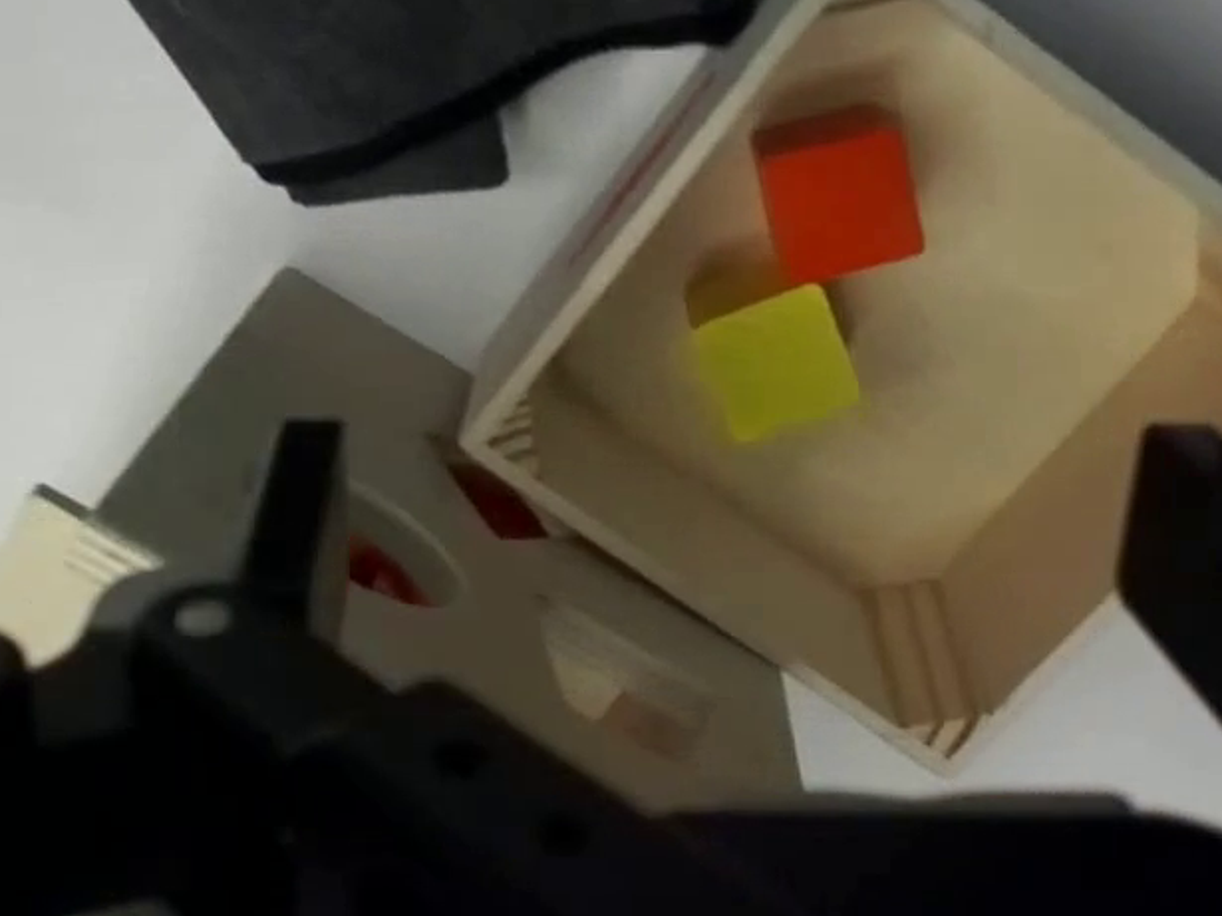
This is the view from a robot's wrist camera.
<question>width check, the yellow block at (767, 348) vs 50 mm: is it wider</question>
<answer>No</answer>
